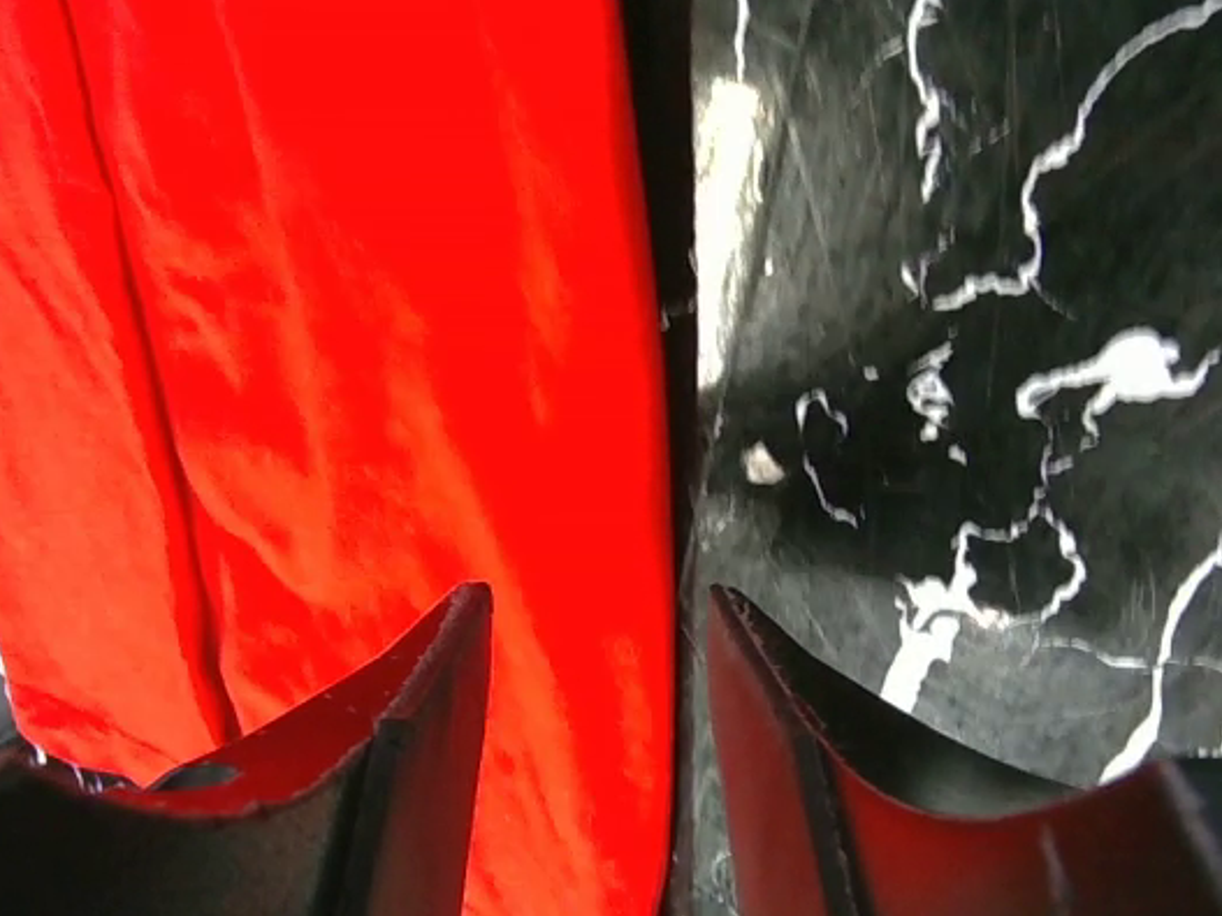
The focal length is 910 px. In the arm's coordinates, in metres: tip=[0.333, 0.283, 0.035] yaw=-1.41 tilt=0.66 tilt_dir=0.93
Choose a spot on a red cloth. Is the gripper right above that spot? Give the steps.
Red cloth: at (249, 223)
Going straight down, the gripper lands at: (643, 561)
Error right in the image: about -0.085 m
Error up in the image: about 0.054 m
Image right, in the arm's axes = (cos(yaw), sin(yaw)) = (cos(-1.41), sin(-1.41)) = (0.160, -0.987)
Image up, in the arm's axes = (-sin(yaw), cos(yaw)) = (0.987, 0.160)
Move = error right * image right + error up * image up = -0.085 * (0.160, -0.987) + 0.054 * (0.987, 0.160) = (0.040, 0.093) m
Goal = tip + move = (0.333, 0.283) + (0.040, 0.093) = (0.373, 0.376) m
Distance to move = sqrt(0.040^2 + 0.093^2) = 0.101 m
Lined up (within 0.02 m)? 0.101 >= 0.02, so no
